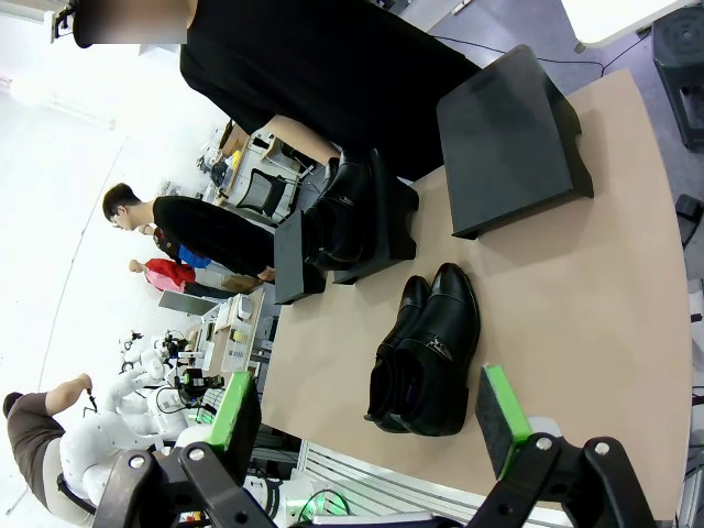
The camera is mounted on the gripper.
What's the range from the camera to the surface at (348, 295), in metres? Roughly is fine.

Along the camera's viewing axis, the surface at (348, 295) is 0.96 m out.

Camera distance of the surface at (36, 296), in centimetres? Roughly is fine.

The surface at (36, 296) is at a depth of 351 cm.

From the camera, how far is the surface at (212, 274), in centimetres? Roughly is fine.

Along the camera's viewing axis, the surface at (212, 274) is 474 cm out.

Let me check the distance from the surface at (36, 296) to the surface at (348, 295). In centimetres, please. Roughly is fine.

The vector from the surface at (36, 296) to the surface at (348, 295) has a length of 438 cm.

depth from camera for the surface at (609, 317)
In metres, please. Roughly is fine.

The surface at (609, 317) has a depth from the camera of 0.39 m.

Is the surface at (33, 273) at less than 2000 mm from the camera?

no

